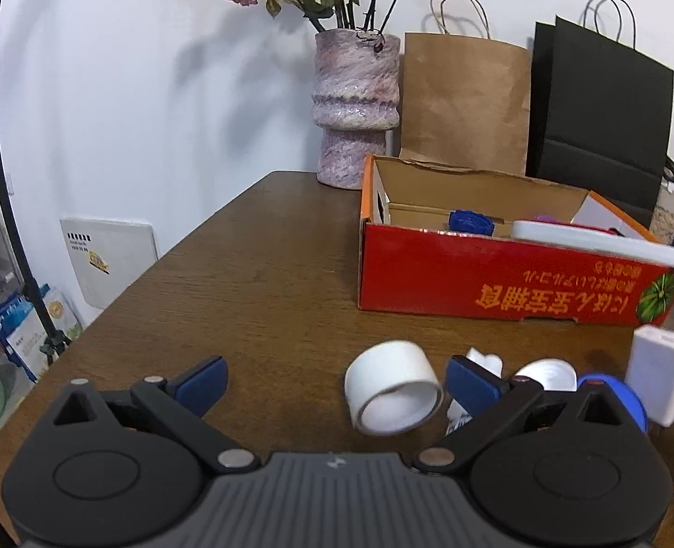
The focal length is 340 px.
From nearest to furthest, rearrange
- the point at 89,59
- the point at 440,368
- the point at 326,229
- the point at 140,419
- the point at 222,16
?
the point at 140,419 < the point at 440,368 < the point at 326,229 < the point at 222,16 < the point at 89,59

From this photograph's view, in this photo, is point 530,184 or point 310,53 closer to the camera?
point 530,184

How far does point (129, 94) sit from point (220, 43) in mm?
260

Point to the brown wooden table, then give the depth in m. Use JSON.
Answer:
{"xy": [257, 289], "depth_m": 0.274}

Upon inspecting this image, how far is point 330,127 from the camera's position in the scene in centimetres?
45.7

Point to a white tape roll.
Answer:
(393,392)

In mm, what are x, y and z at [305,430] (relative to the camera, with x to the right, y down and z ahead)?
(-17, 82, 165)

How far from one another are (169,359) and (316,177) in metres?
0.410

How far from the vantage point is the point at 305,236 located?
1.187 feet

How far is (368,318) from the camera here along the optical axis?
248 millimetres

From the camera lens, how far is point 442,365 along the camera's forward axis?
0.685 feet

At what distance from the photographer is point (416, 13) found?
1.441ft

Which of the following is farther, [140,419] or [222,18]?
[222,18]

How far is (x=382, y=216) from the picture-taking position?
33.7cm

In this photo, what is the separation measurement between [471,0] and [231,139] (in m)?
0.516

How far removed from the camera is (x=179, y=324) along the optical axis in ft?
0.758

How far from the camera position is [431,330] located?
0.237 metres

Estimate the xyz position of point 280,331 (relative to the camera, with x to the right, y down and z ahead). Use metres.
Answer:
(-0.039, 0.039, 0.232)

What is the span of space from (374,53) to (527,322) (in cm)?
38.3
